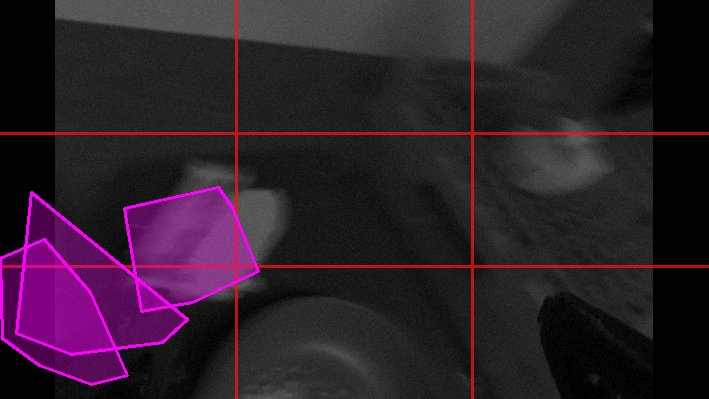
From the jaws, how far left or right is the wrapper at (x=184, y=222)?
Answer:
15 centimeters to the left.
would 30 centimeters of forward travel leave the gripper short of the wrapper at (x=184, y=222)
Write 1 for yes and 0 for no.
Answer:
0
